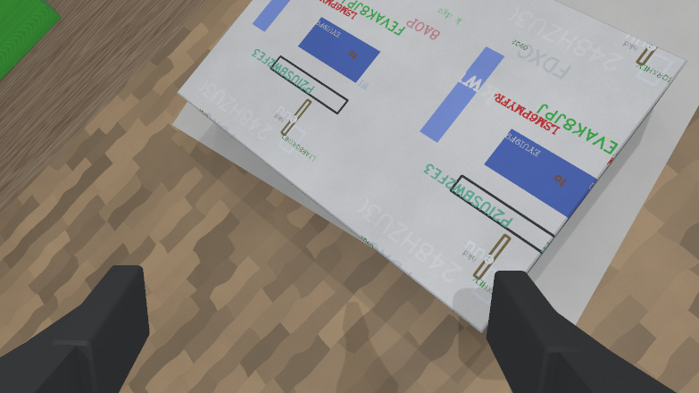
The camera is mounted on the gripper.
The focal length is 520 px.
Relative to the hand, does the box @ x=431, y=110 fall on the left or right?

Right.

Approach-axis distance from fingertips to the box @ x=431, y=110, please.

Approximately 6.5 inches.

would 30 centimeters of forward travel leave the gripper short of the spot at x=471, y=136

No.

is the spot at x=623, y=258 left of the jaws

No.

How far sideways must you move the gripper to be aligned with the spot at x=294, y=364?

0.6 inches to the left.

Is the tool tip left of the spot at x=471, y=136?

Yes.

